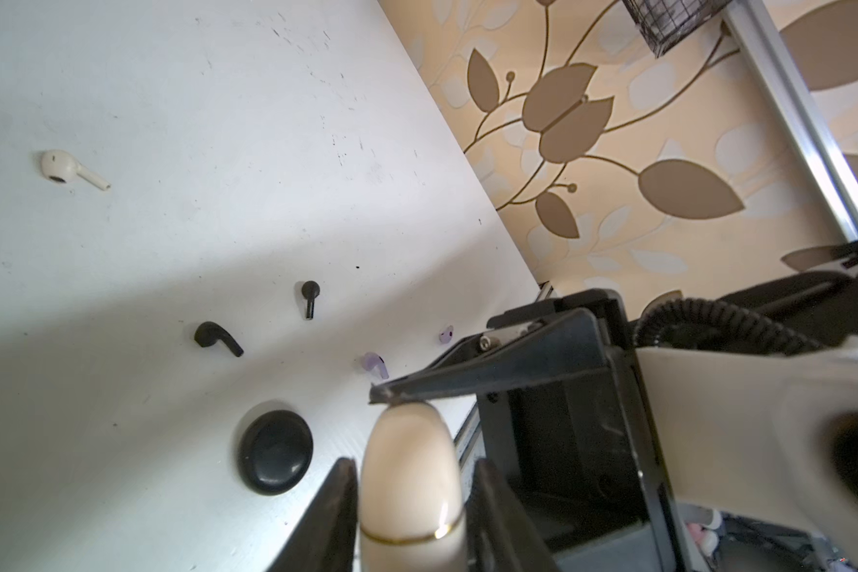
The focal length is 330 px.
> If this photo were printed on thin paper, held up to a light and viewed from the back, on which side would the white earbud at 70,169 be: right or left?
Right
> Would a gripper nudging the white earbud at 70,169 straight to the image's vertical midline push it right or left?
Right
> To blur out the closed black case at 276,451 for privacy, which half of the image can stay sharp, left or right?
Right
